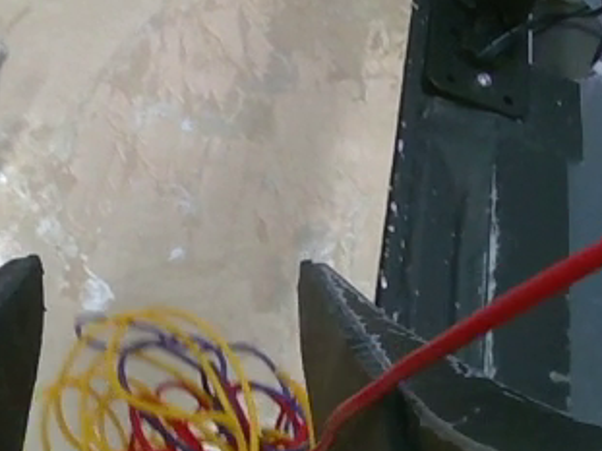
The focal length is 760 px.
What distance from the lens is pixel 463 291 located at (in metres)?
0.431

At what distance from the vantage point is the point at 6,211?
1.171ft

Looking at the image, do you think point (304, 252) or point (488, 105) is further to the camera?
point (488, 105)

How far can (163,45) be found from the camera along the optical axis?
0.429 metres

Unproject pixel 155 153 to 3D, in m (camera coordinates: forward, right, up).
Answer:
(0.399, -0.078, 0.039)

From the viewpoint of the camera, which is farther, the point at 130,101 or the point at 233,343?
the point at 130,101

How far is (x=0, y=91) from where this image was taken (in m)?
0.379

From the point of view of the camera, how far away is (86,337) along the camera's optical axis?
349 mm

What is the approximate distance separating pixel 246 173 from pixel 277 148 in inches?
1.04

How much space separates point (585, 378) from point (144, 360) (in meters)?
0.239

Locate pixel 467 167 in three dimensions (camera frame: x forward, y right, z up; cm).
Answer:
(46.8, 9.9, 3.6)

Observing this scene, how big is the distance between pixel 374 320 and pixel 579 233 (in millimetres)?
393

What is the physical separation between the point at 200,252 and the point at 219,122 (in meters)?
0.080

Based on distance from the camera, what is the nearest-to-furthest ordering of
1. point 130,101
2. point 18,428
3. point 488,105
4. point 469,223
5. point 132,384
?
point 18,428 < point 132,384 < point 130,101 < point 469,223 < point 488,105

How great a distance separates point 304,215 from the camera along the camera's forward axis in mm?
419

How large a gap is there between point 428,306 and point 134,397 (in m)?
0.165

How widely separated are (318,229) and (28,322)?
0.956 ft

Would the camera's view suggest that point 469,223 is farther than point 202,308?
Yes

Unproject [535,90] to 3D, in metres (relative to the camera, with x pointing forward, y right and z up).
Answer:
(0.512, 0.153, 0.090)

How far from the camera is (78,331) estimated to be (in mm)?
349

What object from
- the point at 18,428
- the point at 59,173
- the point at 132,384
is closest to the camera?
the point at 18,428

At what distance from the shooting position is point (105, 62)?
410mm

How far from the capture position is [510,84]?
0.503 meters
